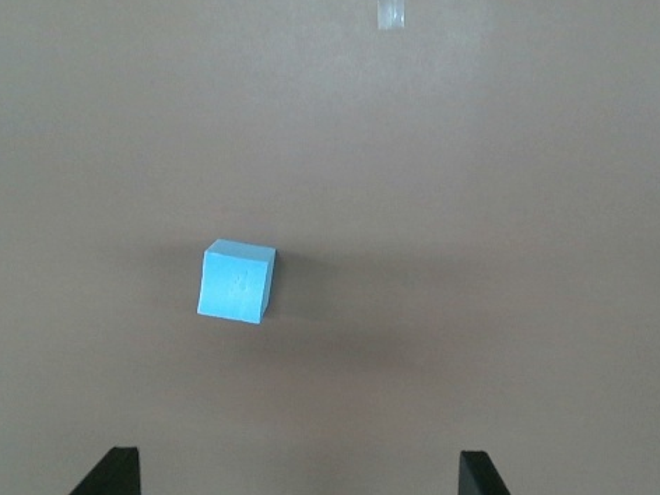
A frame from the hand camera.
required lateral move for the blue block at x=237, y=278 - Left
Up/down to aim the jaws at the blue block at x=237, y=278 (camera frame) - Up
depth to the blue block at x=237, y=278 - 0.495 m
